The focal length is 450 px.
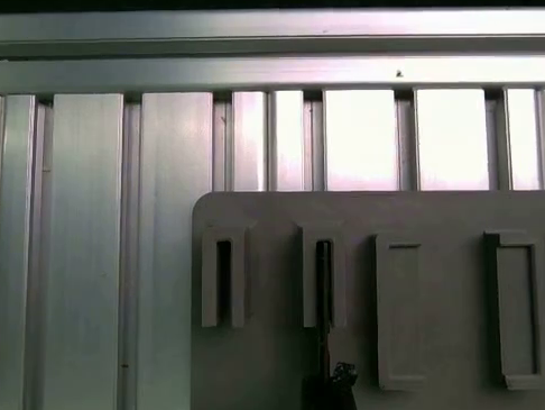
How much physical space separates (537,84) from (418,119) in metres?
0.055

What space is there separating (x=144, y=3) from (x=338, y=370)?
1.003 metres

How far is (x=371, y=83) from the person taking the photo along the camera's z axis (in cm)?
18.8

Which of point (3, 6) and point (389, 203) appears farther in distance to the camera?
point (3, 6)

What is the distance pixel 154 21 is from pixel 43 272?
11.6cm

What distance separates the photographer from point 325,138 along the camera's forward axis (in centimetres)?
18.8

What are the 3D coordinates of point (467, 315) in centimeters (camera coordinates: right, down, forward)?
(7.9, 4.4, 17.9)

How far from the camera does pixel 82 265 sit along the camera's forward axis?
0.614ft

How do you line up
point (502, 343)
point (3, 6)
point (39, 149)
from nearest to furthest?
point (502, 343) < point (39, 149) < point (3, 6)

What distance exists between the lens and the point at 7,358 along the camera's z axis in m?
0.186

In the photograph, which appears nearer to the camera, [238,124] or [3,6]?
[238,124]

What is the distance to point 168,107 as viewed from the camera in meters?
0.189

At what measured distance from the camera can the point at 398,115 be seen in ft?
0.624

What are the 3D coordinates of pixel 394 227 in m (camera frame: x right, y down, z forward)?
(0.049, 0.009, 0.180)

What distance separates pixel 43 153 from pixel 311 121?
0.116 metres

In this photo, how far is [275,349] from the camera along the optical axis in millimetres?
181

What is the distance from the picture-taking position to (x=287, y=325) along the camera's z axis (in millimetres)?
180

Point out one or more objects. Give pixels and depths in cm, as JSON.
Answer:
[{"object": "ram", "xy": [323, 298], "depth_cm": 16.4}, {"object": "ribbed metal table", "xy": [55, 281], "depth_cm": 18.7}]
